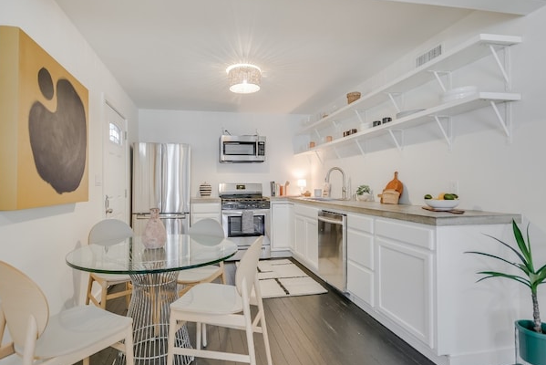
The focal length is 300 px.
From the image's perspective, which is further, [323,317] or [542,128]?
[323,317]

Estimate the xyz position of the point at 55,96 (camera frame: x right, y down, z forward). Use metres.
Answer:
(-1.39, -0.55, 1.92)

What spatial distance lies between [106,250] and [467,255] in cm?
232

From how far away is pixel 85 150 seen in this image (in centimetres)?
244

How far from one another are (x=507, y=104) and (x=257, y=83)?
211 centimetres

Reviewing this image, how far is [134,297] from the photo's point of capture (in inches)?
80.8

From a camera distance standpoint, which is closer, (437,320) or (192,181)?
(437,320)

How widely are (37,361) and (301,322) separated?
1.77 m

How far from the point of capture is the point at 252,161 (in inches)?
205

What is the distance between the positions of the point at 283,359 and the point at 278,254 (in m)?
2.81

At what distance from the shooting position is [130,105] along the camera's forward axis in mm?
4443

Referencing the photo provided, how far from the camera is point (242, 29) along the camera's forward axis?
2482 mm

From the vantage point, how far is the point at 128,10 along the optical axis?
2203 mm

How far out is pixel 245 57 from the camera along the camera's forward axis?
9.85ft

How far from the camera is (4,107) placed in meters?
1.46

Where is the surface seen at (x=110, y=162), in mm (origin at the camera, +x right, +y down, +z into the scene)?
(-1843, -222, 3422)

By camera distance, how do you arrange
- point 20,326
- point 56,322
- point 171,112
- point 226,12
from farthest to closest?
point 171,112 > point 226,12 > point 56,322 > point 20,326

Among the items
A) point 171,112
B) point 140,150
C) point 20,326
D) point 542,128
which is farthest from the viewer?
point 171,112

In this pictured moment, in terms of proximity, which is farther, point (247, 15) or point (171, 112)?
point (171, 112)

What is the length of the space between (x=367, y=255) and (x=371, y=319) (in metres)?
0.55

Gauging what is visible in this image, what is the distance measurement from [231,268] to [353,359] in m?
2.41

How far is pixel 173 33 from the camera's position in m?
2.53

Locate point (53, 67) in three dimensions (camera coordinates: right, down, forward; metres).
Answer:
(-1.39, -0.72, 1.90)
